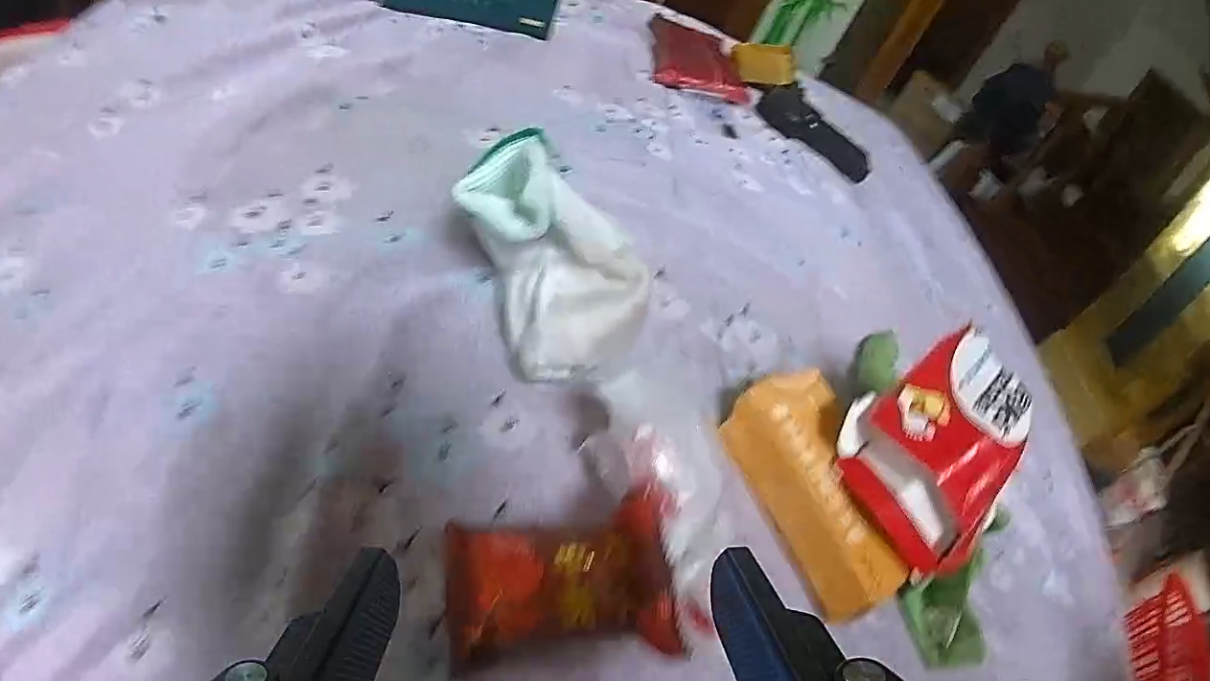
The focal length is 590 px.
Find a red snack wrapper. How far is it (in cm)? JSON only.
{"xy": [561, 597], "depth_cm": 15.6}
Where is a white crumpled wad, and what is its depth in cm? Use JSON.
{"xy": [566, 290], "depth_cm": 21.8}
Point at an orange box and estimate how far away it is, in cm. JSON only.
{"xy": [810, 505], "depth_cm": 21.4}
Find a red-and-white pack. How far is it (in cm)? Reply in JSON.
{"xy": [940, 443], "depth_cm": 19.7}
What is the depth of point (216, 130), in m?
0.262
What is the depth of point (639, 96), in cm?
40.7
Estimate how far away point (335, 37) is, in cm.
34.5
